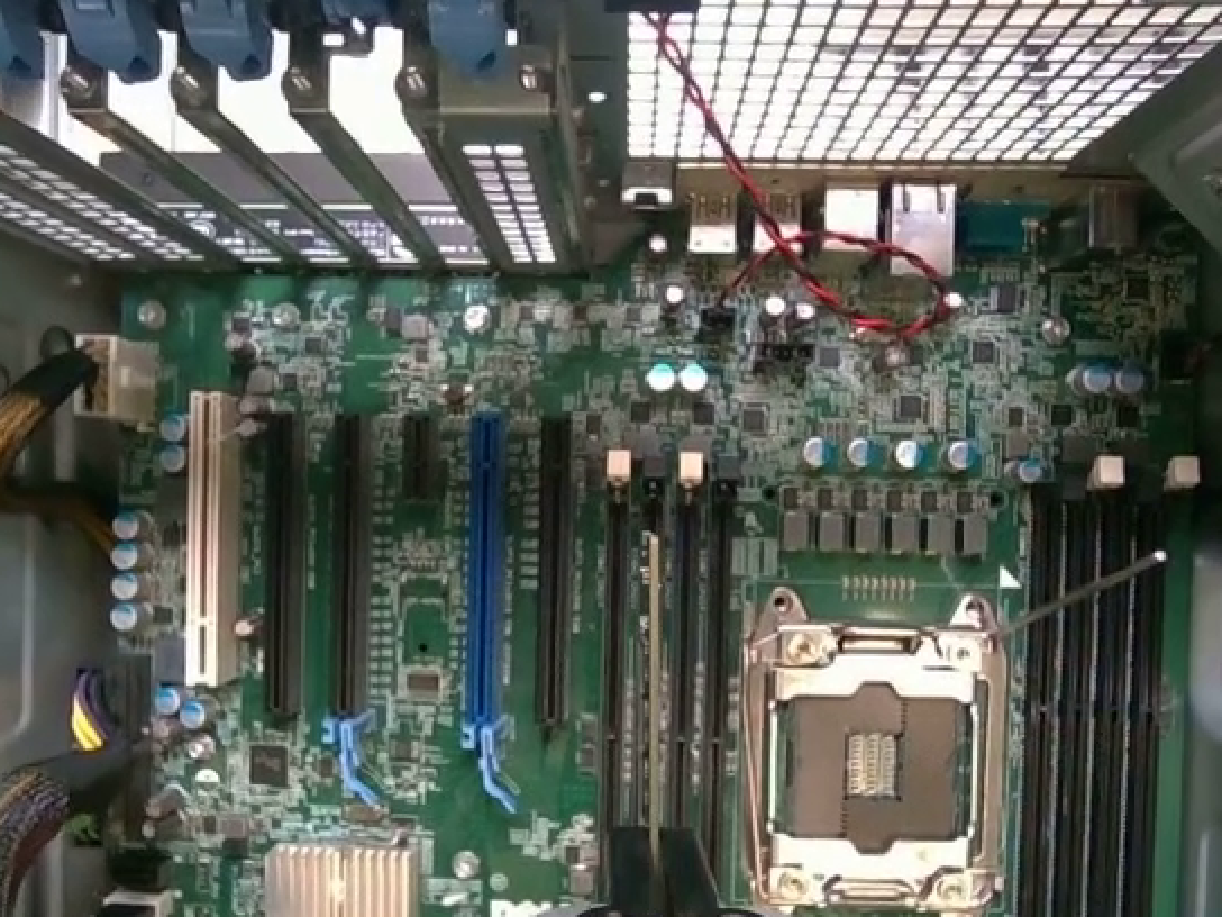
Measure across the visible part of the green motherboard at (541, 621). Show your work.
Real size: about 32.2 cm
Opposite edges: (124, 642), (1187, 591)
Size in pixels = sqrt((1187 - 124)^2 + (642 - 591)^2) = 1064 px
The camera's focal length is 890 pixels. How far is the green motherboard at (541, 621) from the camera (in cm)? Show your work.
Distance = focal length * real size / size in pixels = 890 * 32.2 / 1064 = 26.9 cm
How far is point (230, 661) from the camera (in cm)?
26.5
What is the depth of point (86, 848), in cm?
25.3
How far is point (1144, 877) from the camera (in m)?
0.257
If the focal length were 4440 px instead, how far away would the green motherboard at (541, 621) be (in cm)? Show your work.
Distance = focal length * real size / size in pixels = 4440 * 32.2 / 1064 = 134.4 cm
